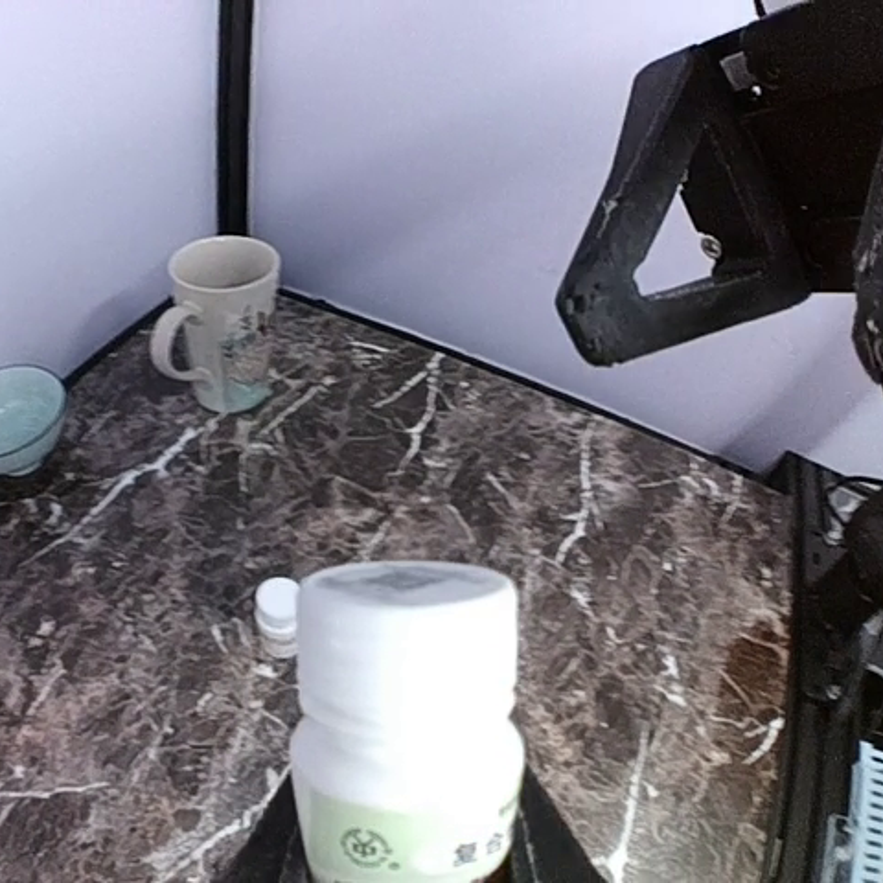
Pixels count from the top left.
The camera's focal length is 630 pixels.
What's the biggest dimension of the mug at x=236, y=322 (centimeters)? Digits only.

15.6

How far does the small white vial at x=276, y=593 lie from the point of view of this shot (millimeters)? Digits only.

380

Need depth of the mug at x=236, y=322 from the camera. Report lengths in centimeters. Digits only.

49.1

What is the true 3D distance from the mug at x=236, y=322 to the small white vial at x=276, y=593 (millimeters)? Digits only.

226

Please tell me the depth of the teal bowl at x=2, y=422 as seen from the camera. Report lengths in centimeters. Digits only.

48.2

